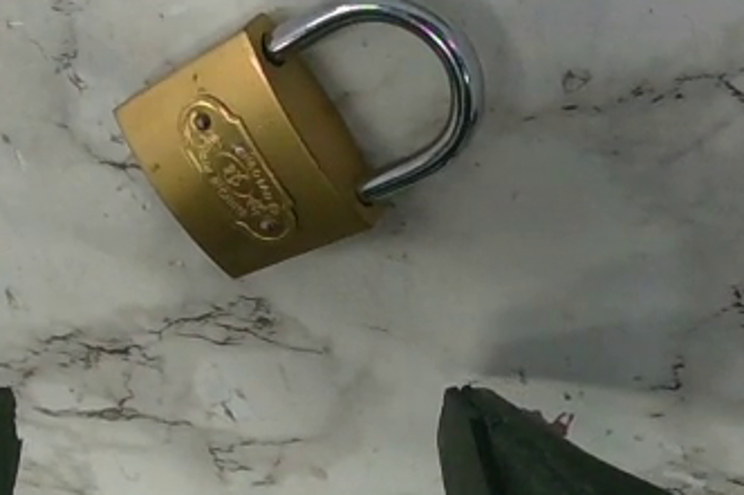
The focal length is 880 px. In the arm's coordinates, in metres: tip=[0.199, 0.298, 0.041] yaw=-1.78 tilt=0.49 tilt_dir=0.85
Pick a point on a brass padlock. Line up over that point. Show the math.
Brass padlock: at (240, 139)
Going straight down, the gripper lands at: (302, 315)
Gap right in the picture ≈ -0.005 m
Gap up in the picture ≈ 0.043 m
Picture right, in the arm's axes = (cos(yaw), sin(yaw)) = (cos(-1.78), sin(-1.78)) = (-0.208, -0.978)
Picture up, in the arm's axes = (-sin(yaw), cos(yaw)) = (0.978, -0.208)
Move = gap right * picture right + gap up * picture up = -0.005 * (-0.208, -0.978) + 0.043 * (0.978, -0.208) = (0.043, -0.004) m
New position = tip + move = (0.199, 0.298) + (0.043, -0.004) = (0.242, 0.294) m
Distance to move = sqrt(0.043^2 + (-0.004)^2) = 0.043 m
Lined up to begin with (within 0.02 m)? 0.043 >= 0.02, so no
